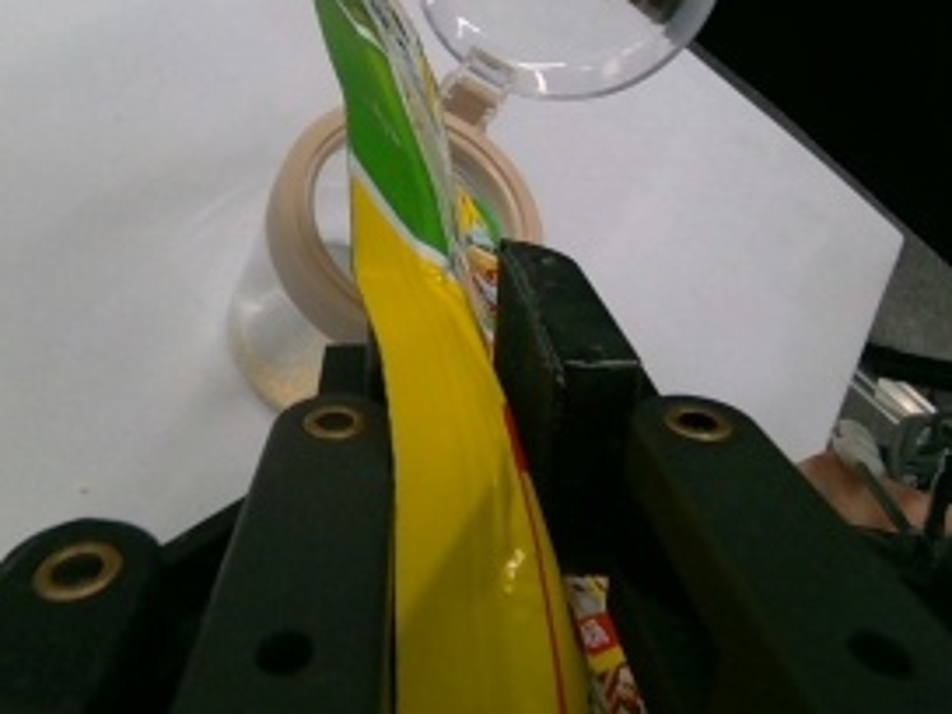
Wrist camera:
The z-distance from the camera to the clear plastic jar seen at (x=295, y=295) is 20.9 centimetres.
